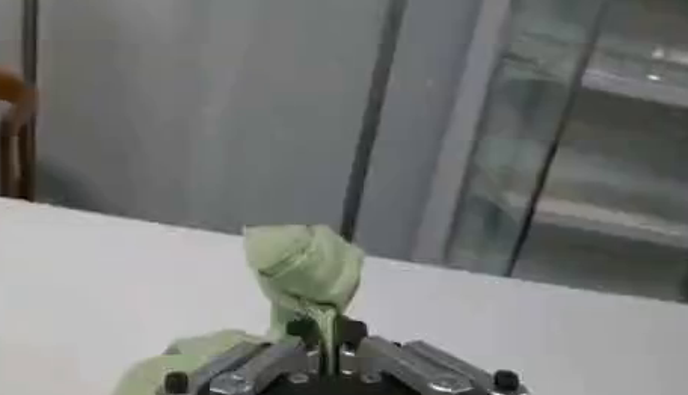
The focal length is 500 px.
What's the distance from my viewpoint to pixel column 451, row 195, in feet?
5.8 ft.

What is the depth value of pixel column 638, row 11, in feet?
5.6 ft.

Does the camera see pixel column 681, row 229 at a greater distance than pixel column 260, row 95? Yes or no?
No.

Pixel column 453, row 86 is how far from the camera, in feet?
6.3 ft.

